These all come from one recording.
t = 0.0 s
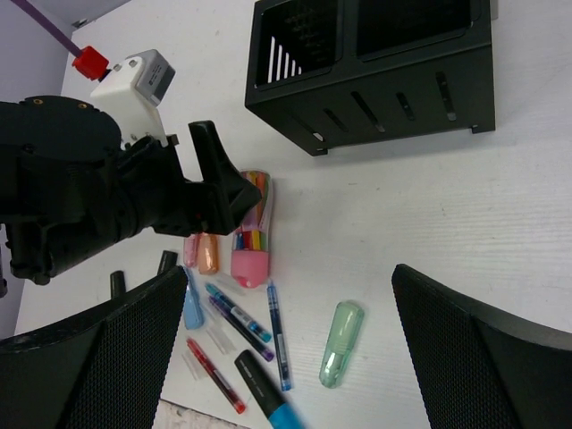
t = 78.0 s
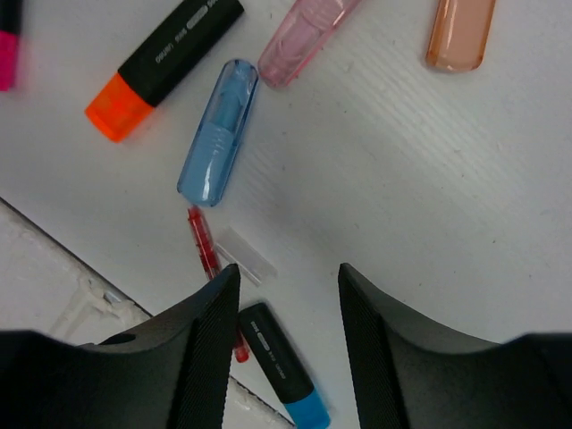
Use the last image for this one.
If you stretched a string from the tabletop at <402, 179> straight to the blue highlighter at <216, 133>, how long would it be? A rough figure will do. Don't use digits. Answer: Eleven centimetres.
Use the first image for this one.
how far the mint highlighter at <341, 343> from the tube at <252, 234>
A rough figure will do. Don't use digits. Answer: Fifteen centimetres.
